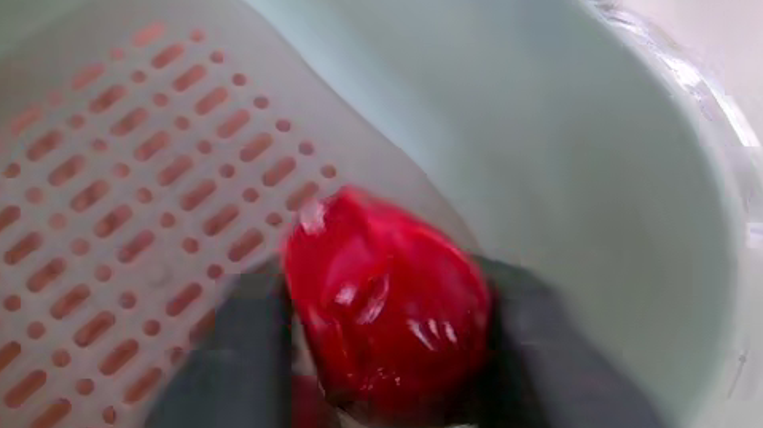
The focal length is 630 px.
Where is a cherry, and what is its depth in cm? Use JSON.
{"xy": [384, 306], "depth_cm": 7.1}
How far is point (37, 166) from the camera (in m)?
0.15
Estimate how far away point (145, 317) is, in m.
0.14
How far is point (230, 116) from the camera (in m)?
0.16
